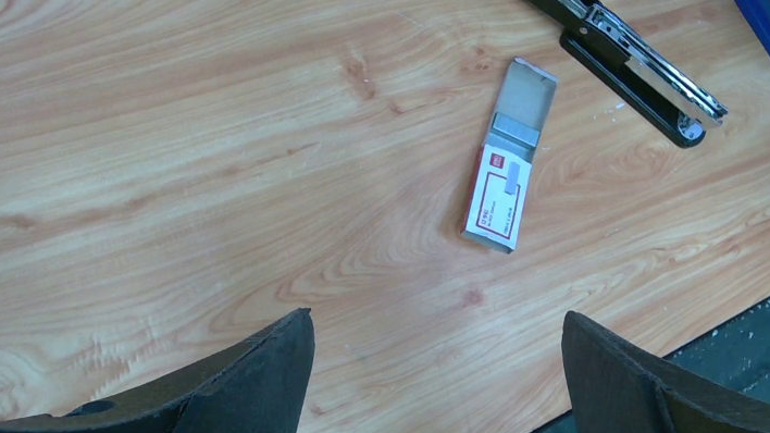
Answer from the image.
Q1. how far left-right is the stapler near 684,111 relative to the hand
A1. Right: 0.197 m

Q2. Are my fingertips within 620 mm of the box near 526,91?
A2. Yes

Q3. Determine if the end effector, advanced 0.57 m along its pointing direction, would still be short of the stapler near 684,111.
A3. No

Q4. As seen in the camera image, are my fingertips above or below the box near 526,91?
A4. Below

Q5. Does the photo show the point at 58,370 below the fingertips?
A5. Yes

